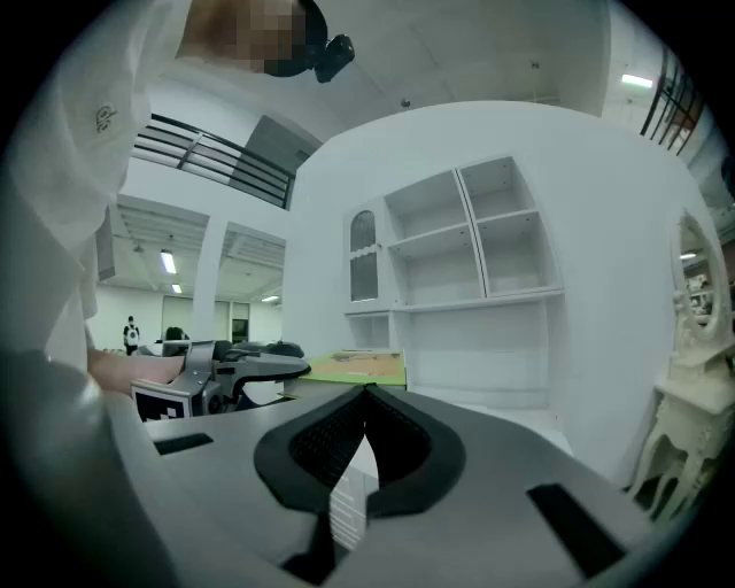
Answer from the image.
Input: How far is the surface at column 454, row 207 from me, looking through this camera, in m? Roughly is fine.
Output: ~0.88m
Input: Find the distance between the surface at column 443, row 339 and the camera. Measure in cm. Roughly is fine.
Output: ~86cm
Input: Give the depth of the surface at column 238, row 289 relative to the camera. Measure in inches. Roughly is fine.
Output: ~188in
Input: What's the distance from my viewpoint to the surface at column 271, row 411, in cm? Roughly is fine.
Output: ~7cm
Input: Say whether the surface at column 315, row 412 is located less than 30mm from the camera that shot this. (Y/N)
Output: N
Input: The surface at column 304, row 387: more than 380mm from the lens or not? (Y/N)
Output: N
